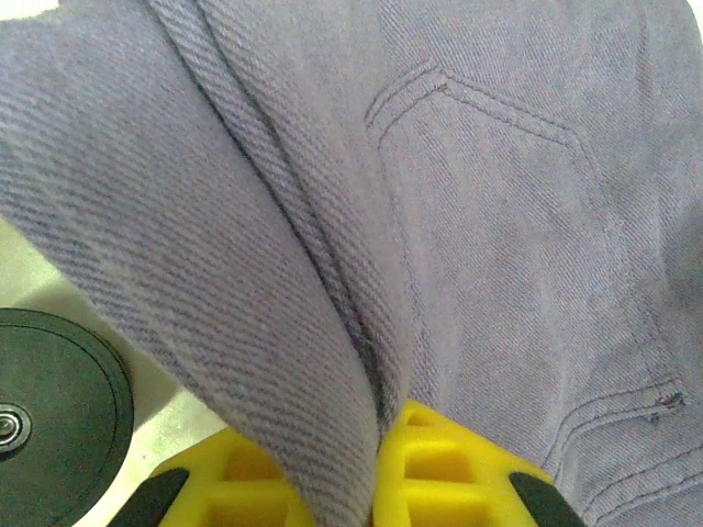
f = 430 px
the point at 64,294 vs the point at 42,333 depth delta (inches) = 1.3
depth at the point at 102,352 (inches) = 4.6
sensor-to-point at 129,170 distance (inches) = 2.3
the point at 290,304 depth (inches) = 2.6
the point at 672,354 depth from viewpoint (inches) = 6.6
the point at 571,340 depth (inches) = 6.5
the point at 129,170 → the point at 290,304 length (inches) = 1.1
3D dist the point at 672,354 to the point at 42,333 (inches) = 8.5
